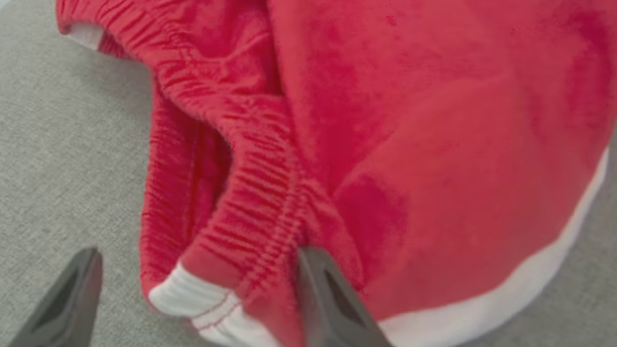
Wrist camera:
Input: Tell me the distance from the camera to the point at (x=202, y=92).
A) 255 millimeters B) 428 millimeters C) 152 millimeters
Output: C
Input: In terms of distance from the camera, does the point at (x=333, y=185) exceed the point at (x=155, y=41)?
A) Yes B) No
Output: B
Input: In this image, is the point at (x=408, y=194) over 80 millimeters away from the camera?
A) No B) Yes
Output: B
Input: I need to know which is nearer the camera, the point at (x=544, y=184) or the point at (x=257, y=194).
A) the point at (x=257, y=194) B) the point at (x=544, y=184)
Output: A
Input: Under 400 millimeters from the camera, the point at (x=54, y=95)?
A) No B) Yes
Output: B
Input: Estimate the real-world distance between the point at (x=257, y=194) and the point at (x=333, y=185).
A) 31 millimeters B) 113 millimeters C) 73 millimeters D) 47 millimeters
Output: A
